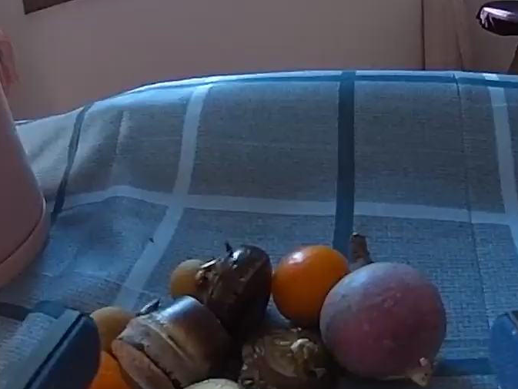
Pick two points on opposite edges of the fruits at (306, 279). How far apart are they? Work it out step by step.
Physical size: about 3.6 cm
Endpoints: (285, 317), (325, 246)
Apparent size = sqrt((325 - 285)^2 + (317 - 246)^2) = 81 px
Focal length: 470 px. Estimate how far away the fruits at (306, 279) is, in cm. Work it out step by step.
Depth = focal length * physical size / apparent size = 470 * 3.6 / 81 = 20.9 cm
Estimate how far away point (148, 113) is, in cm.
32.5
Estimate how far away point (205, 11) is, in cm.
124.2
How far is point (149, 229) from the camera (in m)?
0.27
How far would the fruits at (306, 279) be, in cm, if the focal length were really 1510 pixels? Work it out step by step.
Depth = focal length * physical size / apparent size = 1510 * 3.6 / 81 = 67.1 cm
